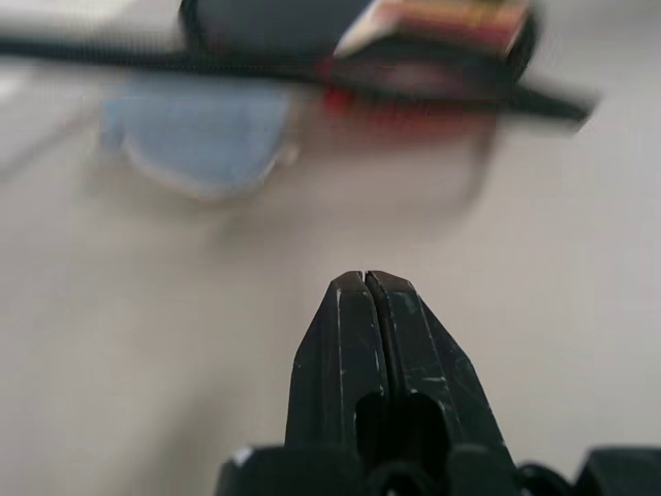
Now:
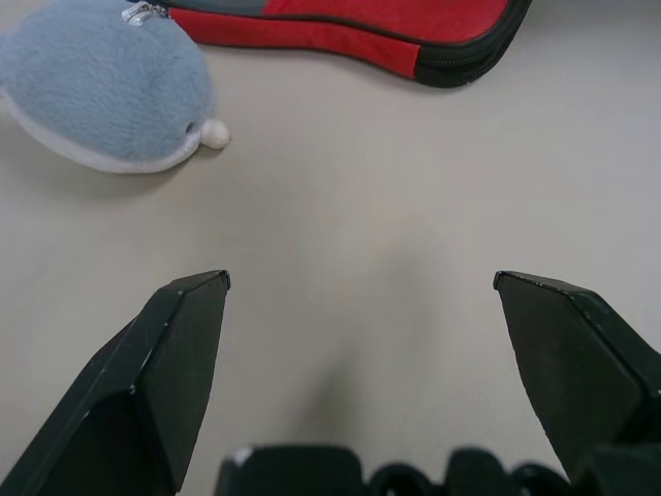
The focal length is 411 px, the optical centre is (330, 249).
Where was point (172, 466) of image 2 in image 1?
on the gripper
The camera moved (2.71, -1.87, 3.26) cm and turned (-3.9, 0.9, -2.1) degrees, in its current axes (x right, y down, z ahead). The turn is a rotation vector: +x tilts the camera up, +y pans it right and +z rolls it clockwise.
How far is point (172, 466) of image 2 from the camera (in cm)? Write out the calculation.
Match in image 1: it moves with the camera, so can't triangulate
Depth by eye ≈ 6.6 cm
